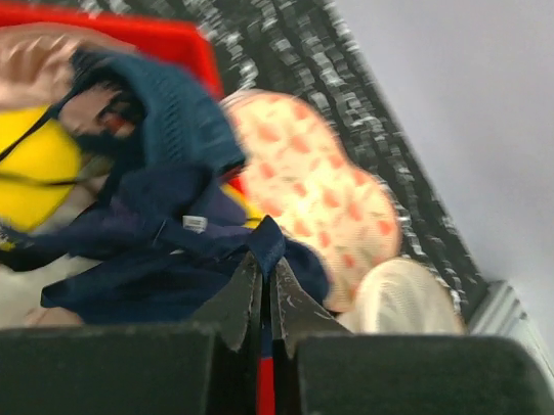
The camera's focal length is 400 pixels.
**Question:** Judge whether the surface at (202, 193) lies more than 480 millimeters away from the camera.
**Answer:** no

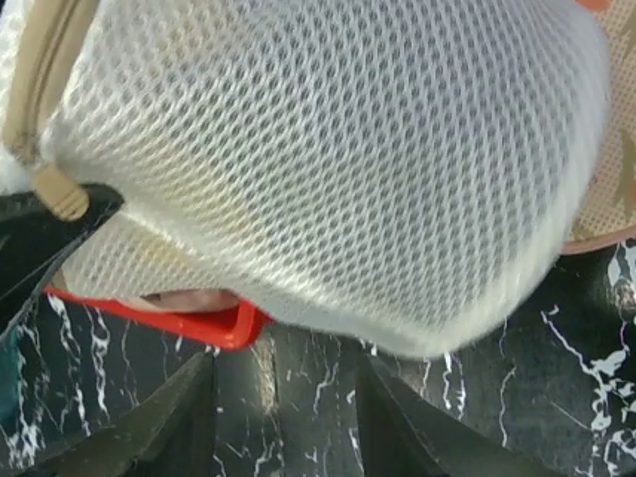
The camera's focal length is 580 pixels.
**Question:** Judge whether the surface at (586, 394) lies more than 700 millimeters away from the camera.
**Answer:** no

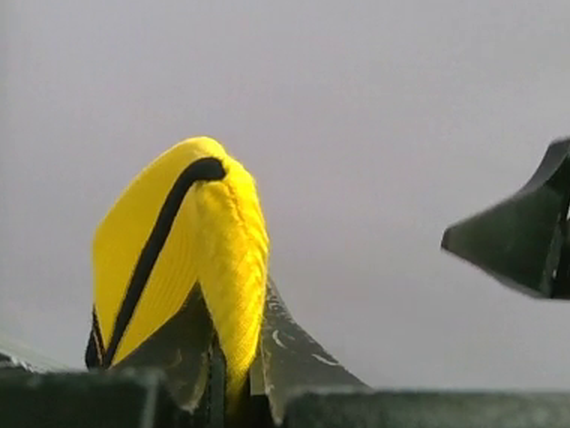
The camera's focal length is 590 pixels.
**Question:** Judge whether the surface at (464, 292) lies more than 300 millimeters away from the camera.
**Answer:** yes

